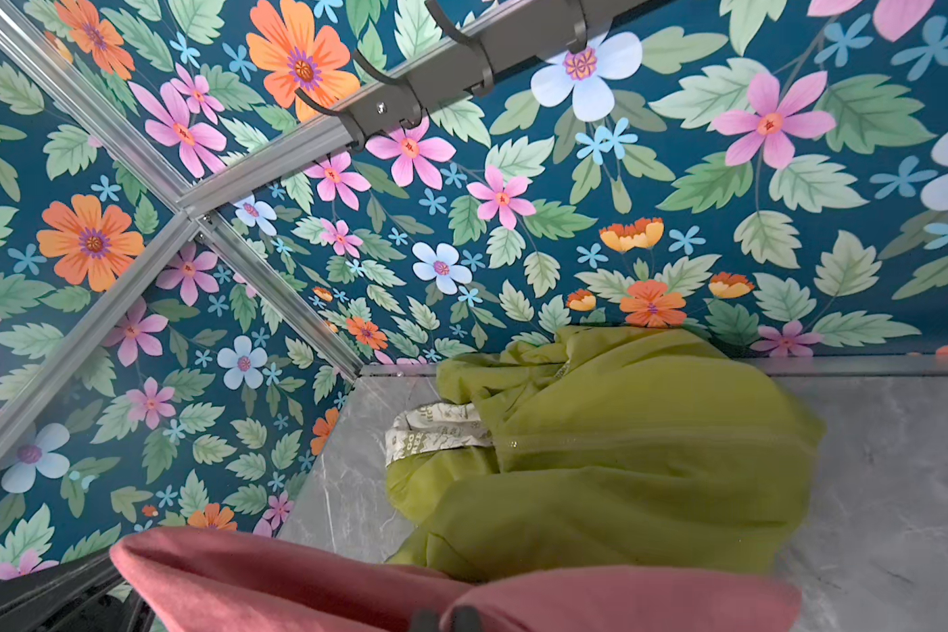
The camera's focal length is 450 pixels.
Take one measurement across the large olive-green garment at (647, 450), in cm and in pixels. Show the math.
Actual size ≈ 43.7 cm
Opposite edges: (403, 458), (816, 445)
Size in pixels = √((816 - 403)² + (458 - 445)²) = 413 px
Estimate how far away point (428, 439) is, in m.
0.615
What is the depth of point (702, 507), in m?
0.370
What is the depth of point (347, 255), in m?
0.675
